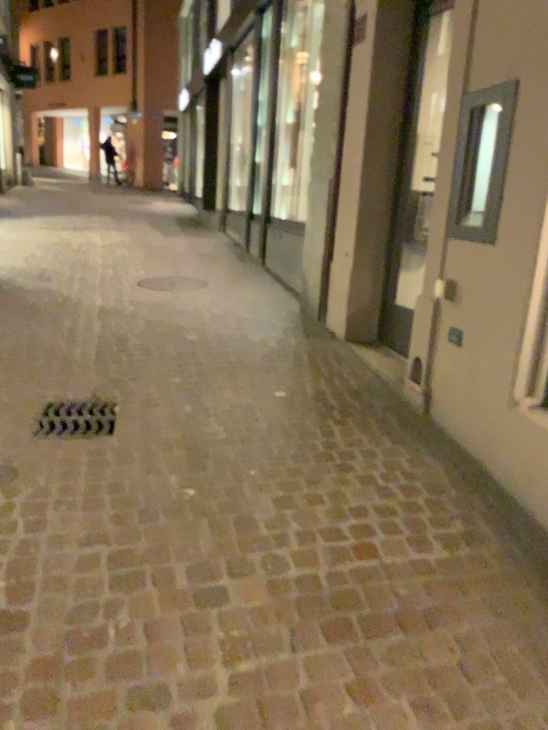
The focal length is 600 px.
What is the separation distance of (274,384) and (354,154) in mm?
1840

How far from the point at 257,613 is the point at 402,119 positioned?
3529mm

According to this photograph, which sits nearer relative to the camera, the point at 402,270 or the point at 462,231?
the point at 462,231

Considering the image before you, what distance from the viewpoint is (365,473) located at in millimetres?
2527

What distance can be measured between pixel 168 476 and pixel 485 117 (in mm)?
2102

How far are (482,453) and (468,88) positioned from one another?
65.9 inches

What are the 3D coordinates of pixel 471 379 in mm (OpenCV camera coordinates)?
(918, 103, 2773)

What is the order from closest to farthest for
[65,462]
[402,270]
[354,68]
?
1. [65,462]
2. [354,68]
3. [402,270]

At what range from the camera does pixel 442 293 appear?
3.05 metres

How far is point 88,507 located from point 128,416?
2.66 feet

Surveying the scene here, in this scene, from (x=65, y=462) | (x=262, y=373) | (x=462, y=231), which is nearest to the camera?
(x=65, y=462)

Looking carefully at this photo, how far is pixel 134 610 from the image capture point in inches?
68.4

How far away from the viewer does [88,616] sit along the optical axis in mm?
1710

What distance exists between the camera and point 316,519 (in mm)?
2203

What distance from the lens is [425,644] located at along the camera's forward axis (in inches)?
65.6

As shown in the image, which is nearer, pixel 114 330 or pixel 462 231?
pixel 462 231

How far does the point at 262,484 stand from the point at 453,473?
0.83 m

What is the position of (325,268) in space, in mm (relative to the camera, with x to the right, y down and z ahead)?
(427, -725, 4867)

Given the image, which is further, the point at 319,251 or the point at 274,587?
the point at 319,251

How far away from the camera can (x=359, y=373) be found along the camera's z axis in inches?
146

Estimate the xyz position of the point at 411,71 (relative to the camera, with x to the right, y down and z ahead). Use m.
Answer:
(0.94, -1.95, 4.08)

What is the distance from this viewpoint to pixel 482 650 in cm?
166

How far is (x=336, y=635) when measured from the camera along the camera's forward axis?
1678 mm
